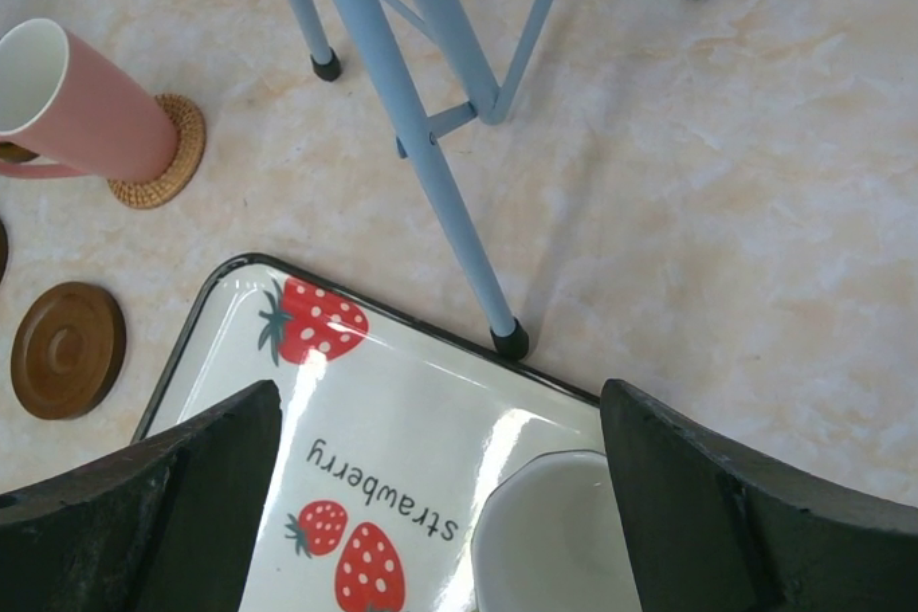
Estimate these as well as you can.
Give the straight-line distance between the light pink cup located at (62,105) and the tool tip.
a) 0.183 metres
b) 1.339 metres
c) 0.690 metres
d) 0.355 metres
d
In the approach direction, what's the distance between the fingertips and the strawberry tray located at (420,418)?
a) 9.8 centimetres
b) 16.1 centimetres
a
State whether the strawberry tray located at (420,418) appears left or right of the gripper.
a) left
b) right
a
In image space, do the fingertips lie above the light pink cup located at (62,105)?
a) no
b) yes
a
